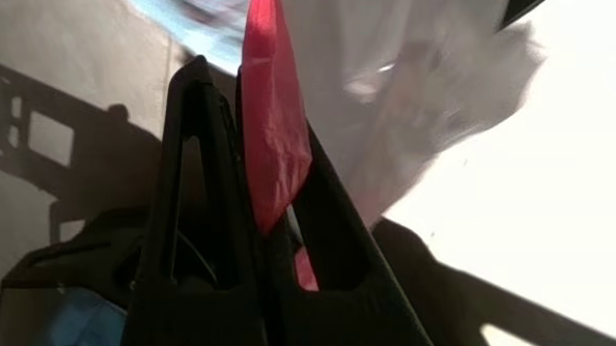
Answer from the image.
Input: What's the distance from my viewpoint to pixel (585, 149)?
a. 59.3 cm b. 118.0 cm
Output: a. 59.3 cm
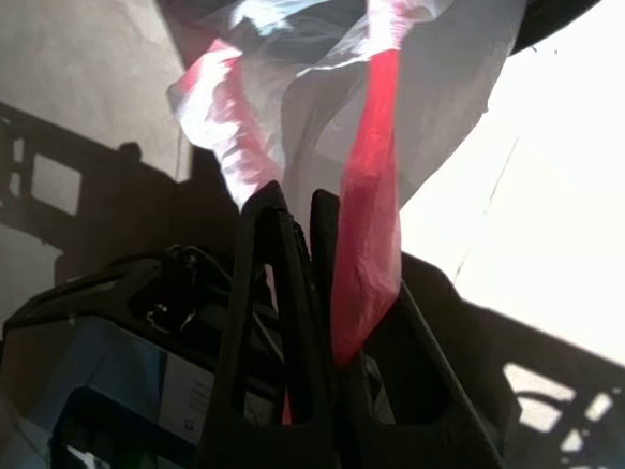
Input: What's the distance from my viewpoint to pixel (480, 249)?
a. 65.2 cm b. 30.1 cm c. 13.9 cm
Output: a. 65.2 cm
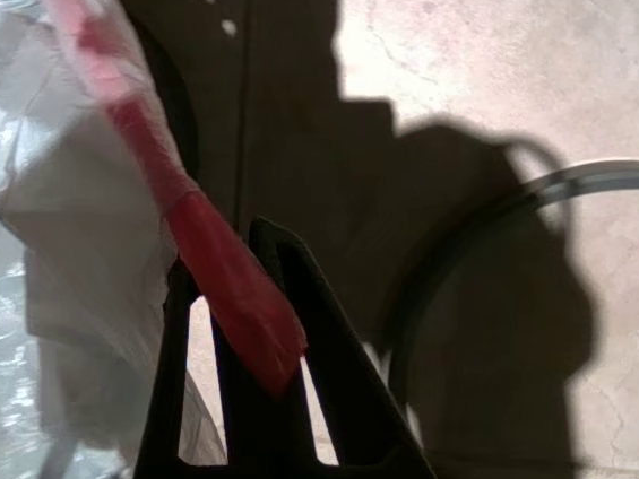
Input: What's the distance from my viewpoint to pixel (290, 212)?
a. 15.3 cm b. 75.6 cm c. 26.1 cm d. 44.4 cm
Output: d. 44.4 cm
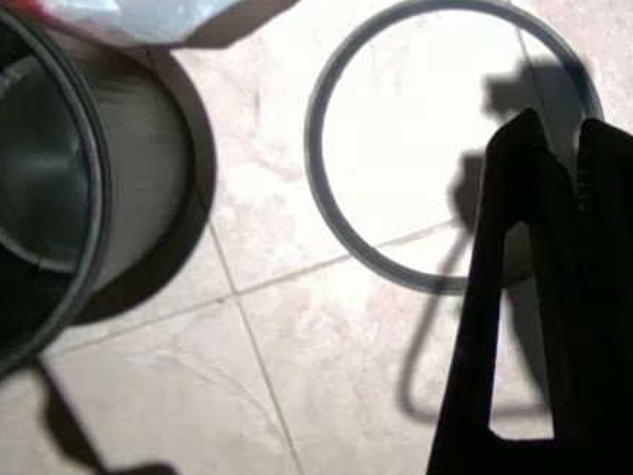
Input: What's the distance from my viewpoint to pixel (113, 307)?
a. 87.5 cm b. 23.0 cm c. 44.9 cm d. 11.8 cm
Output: a. 87.5 cm
